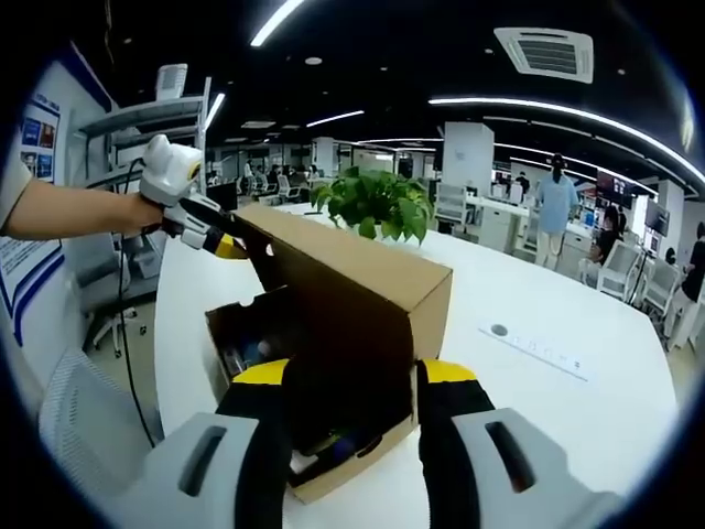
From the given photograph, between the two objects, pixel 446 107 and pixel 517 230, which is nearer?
pixel 517 230

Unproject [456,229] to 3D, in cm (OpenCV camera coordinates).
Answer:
(156.0, -46.4, 326.9)

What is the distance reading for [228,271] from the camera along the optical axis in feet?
2.110

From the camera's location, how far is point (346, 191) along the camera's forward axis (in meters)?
0.610

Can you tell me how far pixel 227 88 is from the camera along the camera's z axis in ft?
8.997

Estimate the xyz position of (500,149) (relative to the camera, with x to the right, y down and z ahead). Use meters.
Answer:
(3.987, -3.015, 4.860)

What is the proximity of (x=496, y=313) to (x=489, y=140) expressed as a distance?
18.988 ft

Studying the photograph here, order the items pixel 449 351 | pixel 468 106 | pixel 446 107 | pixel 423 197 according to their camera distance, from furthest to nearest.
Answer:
1. pixel 446 107
2. pixel 468 106
3. pixel 423 197
4. pixel 449 351

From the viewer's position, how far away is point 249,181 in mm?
5766

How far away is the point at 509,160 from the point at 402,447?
6864mm

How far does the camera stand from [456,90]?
2959mm

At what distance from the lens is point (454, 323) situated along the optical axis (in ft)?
1.462

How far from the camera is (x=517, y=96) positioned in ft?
7.375

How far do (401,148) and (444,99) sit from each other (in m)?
2.341

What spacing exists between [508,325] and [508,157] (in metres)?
6.521

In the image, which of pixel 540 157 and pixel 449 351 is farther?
pixel 540 157

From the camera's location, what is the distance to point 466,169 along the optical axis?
4.842m

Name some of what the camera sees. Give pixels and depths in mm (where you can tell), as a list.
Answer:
- white table [573,408]
- green potted plant [375,204]: 620 mm
